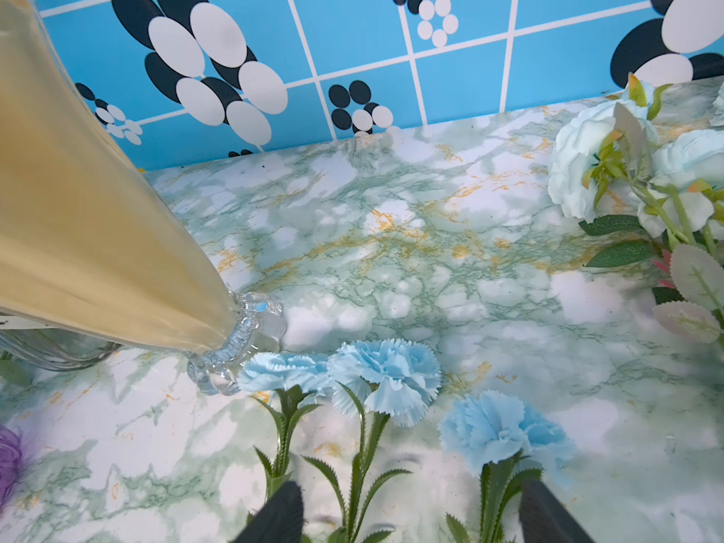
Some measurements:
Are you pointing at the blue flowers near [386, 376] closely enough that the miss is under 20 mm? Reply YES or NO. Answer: NO
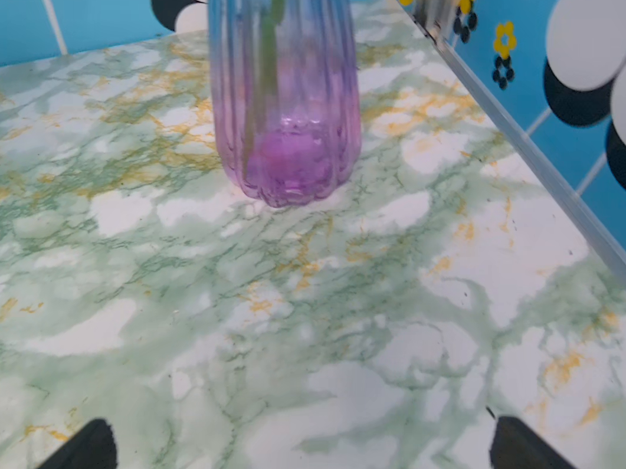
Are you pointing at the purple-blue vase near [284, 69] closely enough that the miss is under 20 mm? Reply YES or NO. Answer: NO
